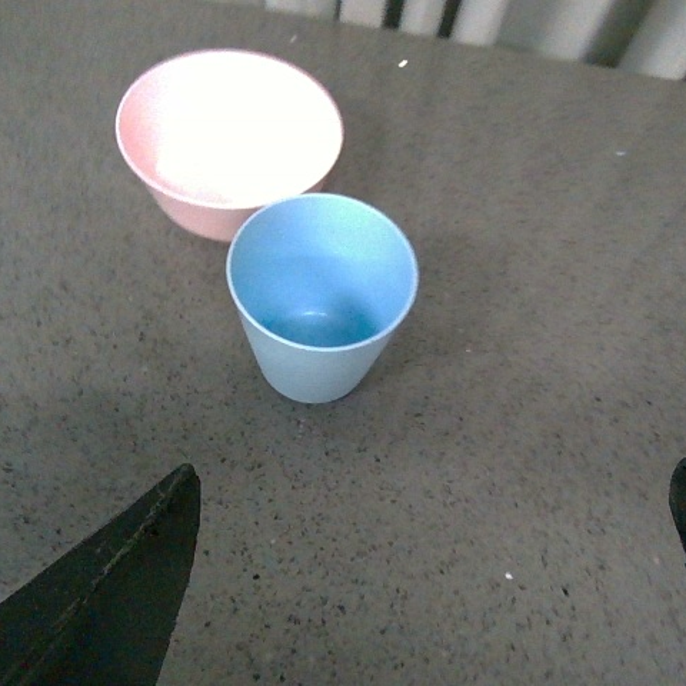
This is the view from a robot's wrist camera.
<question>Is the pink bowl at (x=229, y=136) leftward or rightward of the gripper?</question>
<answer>Left.</answer>
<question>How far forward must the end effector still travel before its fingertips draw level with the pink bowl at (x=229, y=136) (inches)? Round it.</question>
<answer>12 inches.</answer>
